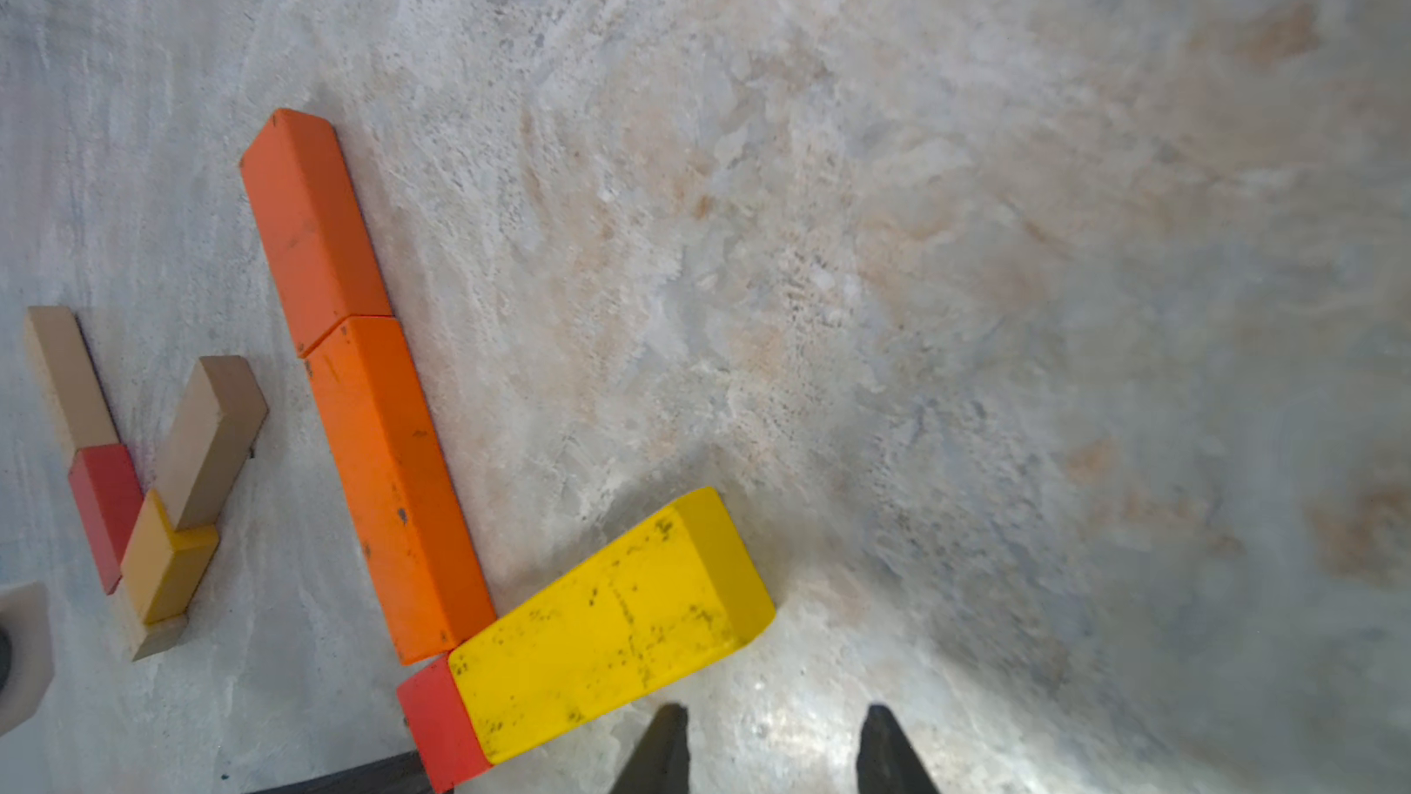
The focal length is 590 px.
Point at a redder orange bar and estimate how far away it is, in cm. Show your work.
Position in the image: (316, 225)
Endpoints: (276, 112), (341, 321)
Size in pixels = √((341 − 276)² + (321 − 112)²) = 219 px
Real size ≈ 6.0 cm
Distance = focal length × real size ÷ size in pixels = 590 × 6.0 ÷ 219 = 16.2 cm
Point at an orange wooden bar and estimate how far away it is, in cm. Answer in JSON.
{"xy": [398, 488], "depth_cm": 15.7}
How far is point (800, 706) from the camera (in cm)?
12.4
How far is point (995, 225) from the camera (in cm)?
9.7
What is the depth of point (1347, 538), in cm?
8.1
